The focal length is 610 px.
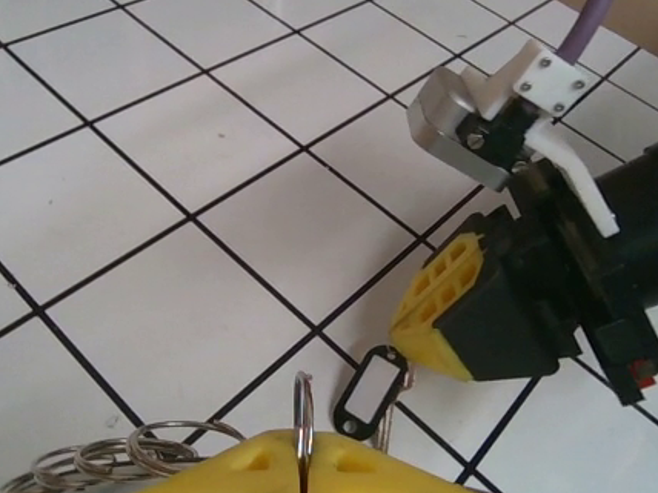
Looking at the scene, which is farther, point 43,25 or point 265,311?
point 43,25

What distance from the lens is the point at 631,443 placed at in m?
0.324

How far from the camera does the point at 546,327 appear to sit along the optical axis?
0.254m

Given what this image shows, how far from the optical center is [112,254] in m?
0.322

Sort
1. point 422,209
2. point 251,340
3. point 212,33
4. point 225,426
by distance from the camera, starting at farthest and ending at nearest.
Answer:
1. point 212,33
2. point 422,209
3. point 251,340
4. point 225,426

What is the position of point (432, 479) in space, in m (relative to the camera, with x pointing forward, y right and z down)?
(0.076, 0.013, 0.029)

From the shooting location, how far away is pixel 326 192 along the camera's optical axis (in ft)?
1.276

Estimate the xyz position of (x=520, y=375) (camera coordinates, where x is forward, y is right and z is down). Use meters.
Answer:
(0.262, 0.081, 0.055)

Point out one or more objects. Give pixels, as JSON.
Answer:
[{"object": "keyring", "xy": [302, 406]}]

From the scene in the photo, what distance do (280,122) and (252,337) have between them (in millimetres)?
173

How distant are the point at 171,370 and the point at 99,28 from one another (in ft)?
0.943

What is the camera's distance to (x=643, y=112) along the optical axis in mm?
537

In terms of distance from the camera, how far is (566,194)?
0.804 ft

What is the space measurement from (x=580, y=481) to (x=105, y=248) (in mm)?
270

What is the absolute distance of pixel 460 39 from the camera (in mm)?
547

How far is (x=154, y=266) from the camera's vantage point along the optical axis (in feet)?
1.061

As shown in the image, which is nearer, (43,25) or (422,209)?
(422,209)

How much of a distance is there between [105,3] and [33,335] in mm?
297
